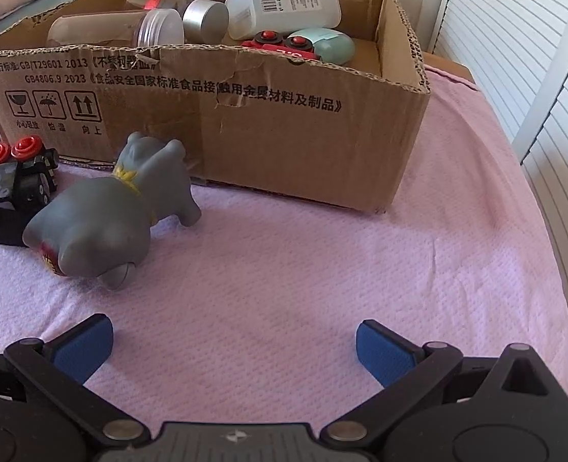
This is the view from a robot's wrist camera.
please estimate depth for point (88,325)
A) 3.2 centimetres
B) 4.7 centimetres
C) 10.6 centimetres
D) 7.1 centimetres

C

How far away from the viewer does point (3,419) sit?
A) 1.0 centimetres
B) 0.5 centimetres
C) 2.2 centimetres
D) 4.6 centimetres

D

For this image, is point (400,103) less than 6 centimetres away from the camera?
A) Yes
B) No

B

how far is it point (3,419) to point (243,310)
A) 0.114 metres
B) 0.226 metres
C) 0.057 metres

A

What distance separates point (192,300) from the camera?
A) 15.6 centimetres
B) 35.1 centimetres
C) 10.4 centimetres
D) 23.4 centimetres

A

